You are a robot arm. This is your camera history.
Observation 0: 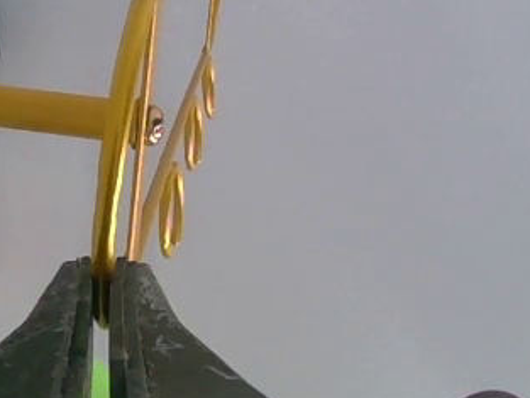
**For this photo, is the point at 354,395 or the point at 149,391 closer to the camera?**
point at 149,391

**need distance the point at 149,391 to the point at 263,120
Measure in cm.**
80.3

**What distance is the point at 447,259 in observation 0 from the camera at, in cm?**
88.9

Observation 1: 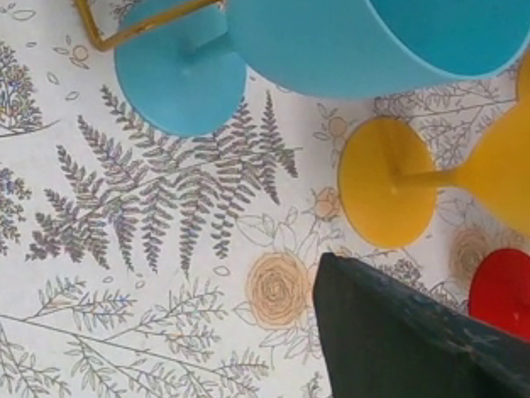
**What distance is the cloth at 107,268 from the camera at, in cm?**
33.7

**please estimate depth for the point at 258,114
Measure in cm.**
39.2

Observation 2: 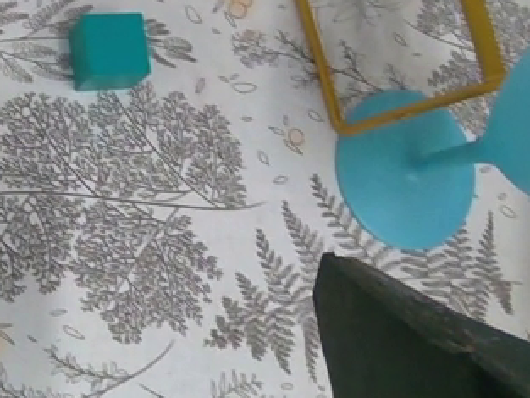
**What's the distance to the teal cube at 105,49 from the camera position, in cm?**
27.3

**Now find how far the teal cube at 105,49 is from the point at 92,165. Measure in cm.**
4.7

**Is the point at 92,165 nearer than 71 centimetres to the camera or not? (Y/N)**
Y

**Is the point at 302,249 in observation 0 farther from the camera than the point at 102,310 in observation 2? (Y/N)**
Y

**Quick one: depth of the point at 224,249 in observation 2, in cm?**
31.1

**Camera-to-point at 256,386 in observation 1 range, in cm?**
38.2

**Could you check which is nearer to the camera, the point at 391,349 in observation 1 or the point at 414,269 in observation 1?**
point at 391,349 in observation 1

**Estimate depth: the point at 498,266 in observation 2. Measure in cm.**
37.5

